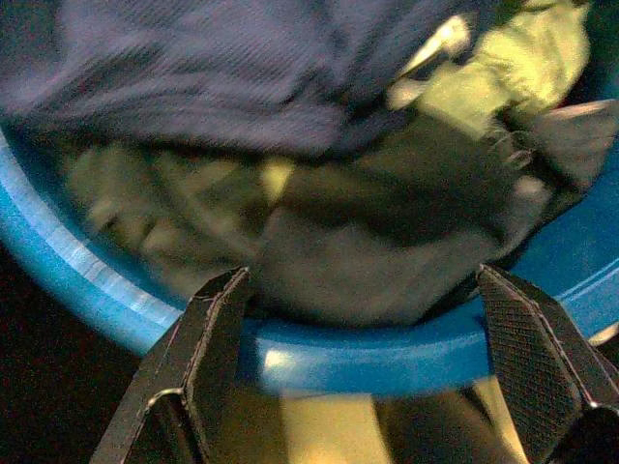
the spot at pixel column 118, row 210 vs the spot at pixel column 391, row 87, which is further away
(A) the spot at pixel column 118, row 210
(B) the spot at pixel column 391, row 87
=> A
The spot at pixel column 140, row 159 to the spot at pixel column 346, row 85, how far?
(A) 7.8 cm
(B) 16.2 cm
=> A
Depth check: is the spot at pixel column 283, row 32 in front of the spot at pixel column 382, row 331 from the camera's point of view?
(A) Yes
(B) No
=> A
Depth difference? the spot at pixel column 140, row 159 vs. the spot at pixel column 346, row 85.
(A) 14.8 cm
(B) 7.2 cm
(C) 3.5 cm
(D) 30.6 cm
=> C
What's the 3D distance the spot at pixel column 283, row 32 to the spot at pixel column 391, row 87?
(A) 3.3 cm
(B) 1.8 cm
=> A
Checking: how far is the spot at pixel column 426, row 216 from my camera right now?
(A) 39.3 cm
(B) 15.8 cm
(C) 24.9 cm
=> B
